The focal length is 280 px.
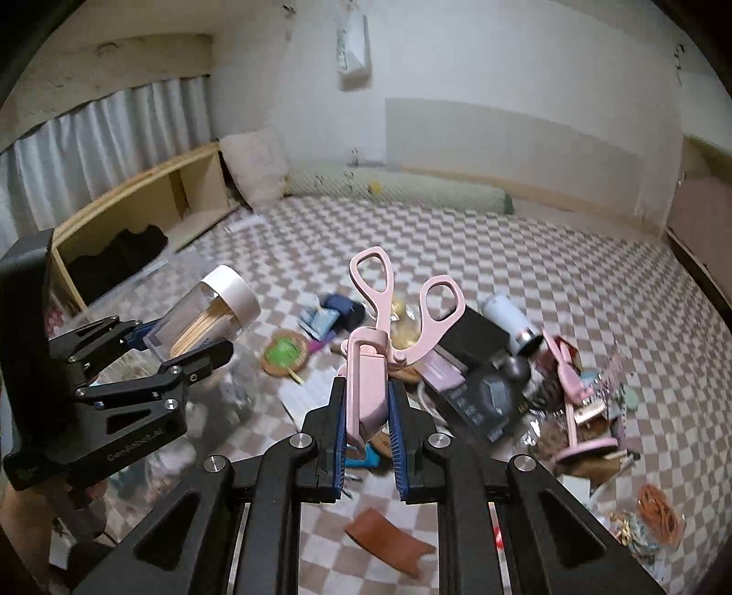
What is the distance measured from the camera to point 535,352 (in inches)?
18.15

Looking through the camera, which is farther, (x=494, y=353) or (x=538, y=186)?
(x=538, y=186)

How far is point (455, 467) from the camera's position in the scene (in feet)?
0.207

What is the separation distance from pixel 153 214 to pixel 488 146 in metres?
1.351

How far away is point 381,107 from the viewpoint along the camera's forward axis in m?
0.892

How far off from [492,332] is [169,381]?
46.2 centimetres

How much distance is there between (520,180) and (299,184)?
0.909 meters

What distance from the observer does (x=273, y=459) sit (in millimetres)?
66

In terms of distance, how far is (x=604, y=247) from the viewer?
2.399ft

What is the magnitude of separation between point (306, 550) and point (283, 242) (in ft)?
2.556

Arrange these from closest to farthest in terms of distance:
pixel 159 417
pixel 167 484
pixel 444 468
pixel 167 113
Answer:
pixel 444 468
pixel 159 417
pixel 167 484
pixel 167 113

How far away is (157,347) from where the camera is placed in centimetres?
15.3

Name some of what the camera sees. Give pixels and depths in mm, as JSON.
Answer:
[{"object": "checkered bedspread", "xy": [526, 275], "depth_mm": 643}, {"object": "black box", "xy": [489, 402], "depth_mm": 340}, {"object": "white tumbler", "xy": [508, 320], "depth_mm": 464}, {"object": "wooden shelf", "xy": [150, 202], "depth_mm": 802}, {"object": "green coaster", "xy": [285, 354], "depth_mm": 490}, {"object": "pink stand", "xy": [571, 398], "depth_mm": 322}]

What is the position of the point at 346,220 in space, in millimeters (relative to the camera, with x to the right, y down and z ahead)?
(-75, -312, 908)

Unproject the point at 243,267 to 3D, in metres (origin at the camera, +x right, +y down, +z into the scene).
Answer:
(-0.342, -0.129, 0.712)

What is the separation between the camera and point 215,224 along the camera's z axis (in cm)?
92.1

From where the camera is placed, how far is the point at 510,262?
69.0 cm

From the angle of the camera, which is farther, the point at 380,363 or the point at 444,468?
the point at 380,363
